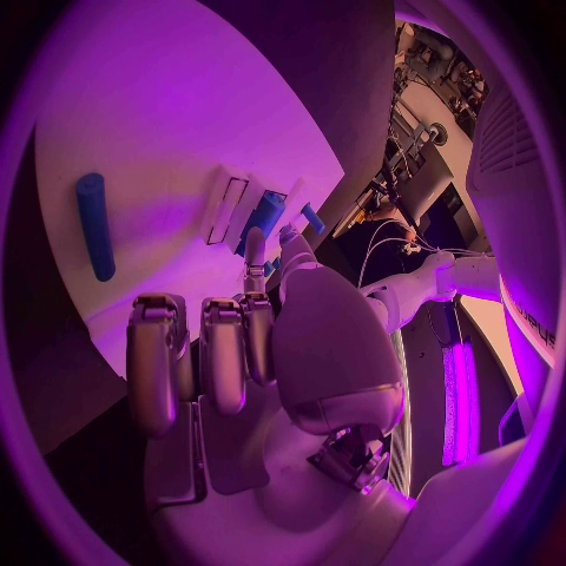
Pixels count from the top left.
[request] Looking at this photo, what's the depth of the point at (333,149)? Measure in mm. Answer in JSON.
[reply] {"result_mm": 185}
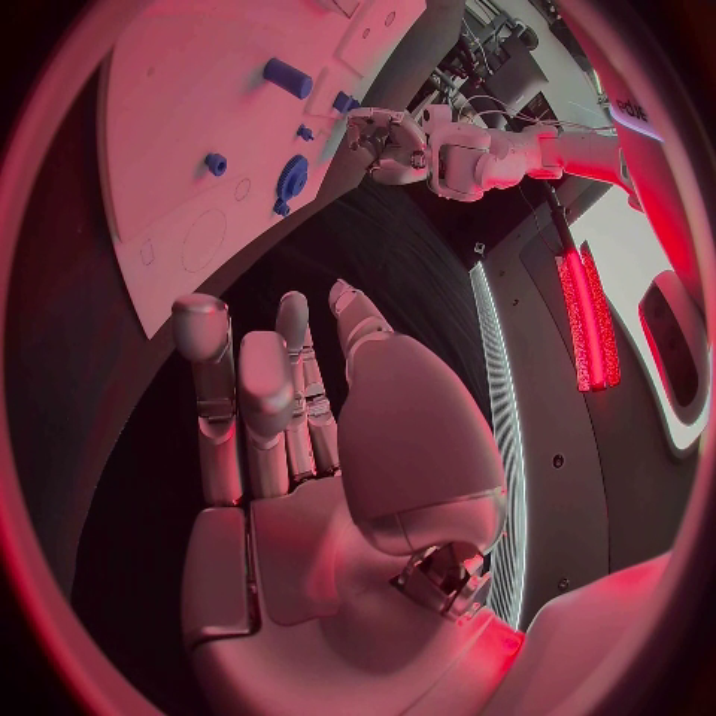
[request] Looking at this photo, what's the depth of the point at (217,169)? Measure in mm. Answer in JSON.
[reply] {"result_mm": 103}
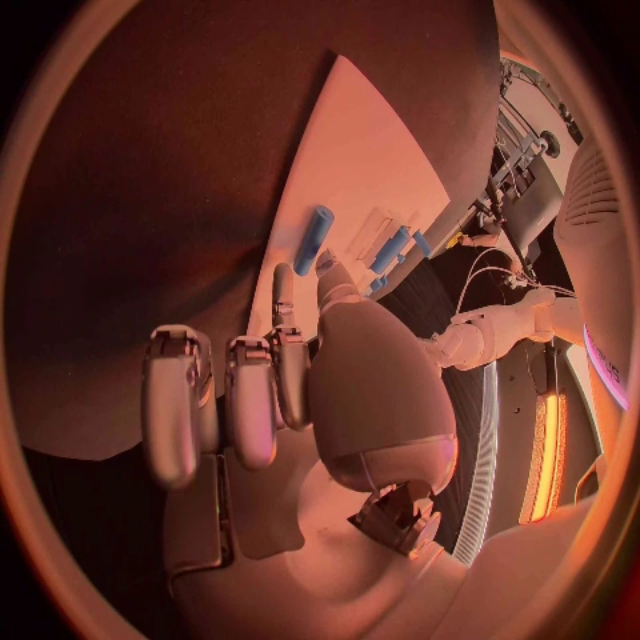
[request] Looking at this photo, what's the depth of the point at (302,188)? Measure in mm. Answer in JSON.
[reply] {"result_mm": 95}
